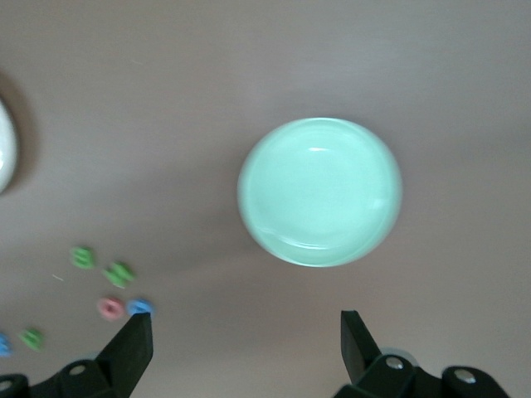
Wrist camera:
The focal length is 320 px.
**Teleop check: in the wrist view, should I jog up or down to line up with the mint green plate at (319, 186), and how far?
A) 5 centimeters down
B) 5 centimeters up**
B)

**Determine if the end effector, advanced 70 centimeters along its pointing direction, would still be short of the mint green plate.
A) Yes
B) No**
B)

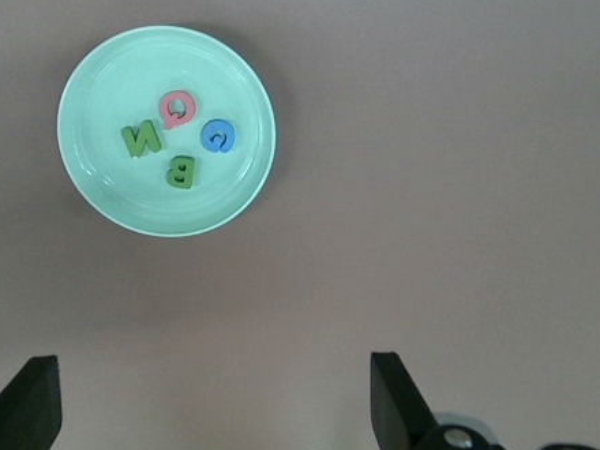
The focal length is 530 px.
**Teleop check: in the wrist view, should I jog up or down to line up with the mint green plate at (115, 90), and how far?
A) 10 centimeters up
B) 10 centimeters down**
A)

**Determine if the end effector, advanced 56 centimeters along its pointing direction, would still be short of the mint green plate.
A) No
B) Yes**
A)

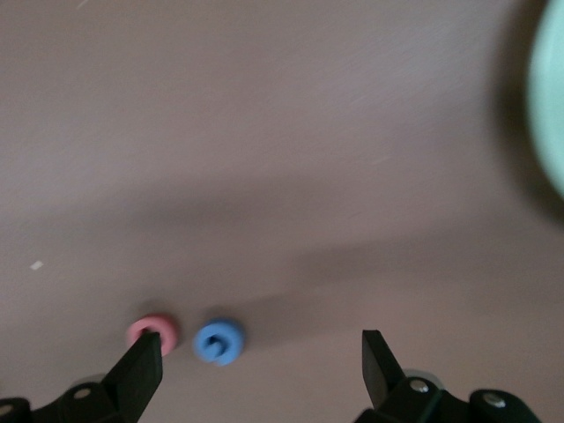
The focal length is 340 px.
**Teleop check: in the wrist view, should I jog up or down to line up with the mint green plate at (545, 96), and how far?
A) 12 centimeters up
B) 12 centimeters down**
A)

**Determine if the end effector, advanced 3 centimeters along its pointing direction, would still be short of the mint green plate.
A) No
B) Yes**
B)

